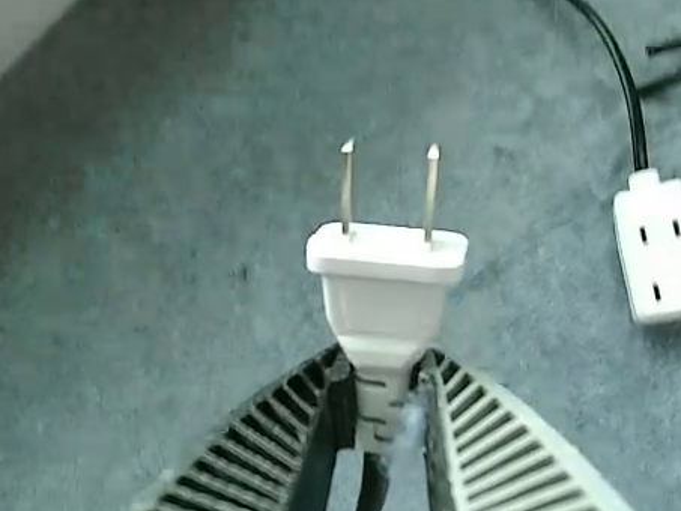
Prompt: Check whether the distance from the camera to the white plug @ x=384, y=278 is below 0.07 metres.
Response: no

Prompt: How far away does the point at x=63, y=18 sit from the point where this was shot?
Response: 0.442 metres

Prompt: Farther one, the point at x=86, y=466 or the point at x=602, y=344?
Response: the point at x=86, y=466

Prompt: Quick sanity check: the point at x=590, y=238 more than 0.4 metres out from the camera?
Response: no

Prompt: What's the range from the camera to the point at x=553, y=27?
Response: 0.304 metres

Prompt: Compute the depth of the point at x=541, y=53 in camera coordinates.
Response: 0.304 metres

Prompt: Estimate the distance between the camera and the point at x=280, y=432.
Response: 0.103 metres

